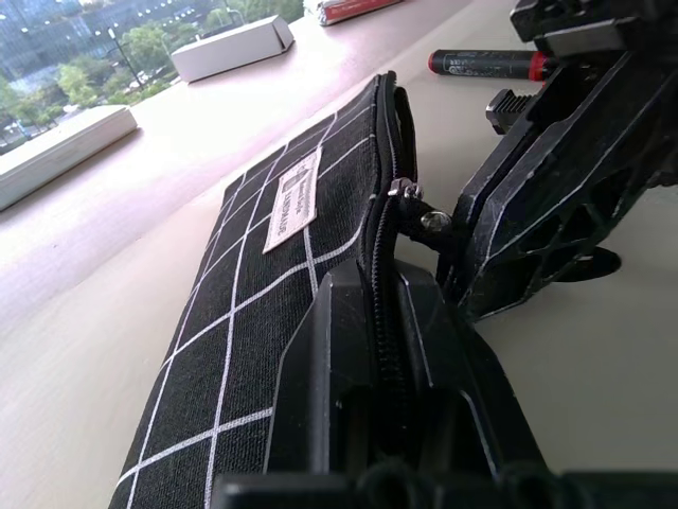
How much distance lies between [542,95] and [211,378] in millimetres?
125

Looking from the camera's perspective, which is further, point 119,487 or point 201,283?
point 201,283

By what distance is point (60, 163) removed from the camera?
0.433 metres

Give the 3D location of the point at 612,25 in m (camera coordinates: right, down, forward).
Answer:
(0.065, -0.054, 0.096)

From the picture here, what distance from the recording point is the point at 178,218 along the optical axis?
29.2 centimetres

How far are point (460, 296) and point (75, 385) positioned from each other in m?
0.187

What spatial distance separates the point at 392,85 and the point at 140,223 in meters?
0.222

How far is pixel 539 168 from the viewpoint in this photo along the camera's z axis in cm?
9.5

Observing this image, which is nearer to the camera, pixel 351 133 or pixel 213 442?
pixel 213 442

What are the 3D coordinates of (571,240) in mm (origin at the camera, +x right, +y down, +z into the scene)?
(56, -3, 98)

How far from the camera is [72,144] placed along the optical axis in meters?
0.441

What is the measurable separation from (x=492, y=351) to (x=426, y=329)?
1.2 centimetres

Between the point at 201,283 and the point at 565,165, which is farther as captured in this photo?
the point at 201,283

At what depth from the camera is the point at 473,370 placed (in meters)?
0.064

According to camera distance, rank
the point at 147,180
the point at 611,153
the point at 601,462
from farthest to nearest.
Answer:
the point at 147,180 > the point at 601,462 > the point at 611,153

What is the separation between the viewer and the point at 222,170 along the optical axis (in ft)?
1.091

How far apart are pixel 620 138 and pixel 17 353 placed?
287 mm

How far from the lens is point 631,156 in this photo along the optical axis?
0.091 m

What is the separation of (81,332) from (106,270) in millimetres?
53

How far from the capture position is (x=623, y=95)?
9.3 centimetres

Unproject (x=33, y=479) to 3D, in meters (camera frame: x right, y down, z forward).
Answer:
(-0.120, 0.089, 0.161)

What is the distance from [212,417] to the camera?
107 millimetres

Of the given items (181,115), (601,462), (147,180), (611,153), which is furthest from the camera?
(181,115)
